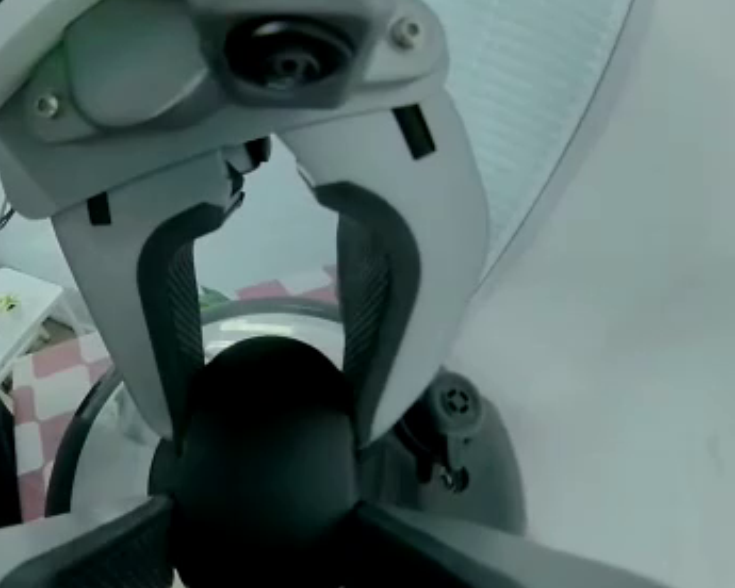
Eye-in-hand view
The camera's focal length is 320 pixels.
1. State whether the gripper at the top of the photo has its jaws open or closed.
Open, jaws apart
2. Is the spot near 260,469 nearer to the point the photo was taken from than the spot at 442,194?
yes
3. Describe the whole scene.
A grey robotic gripper with dark ridged pads reaches down from the top of the photo toward a dark rounded object, while parts of other grey and black fingers show at the bottom edges. Behind them are a pale surface, a curved clear rim and a red-and-white checked cloth. A white table-like surface is partly visible on the left.
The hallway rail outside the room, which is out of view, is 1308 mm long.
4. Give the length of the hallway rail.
The hallway rail is 1308 mm long.
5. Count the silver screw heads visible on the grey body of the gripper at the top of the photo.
Two screw heads
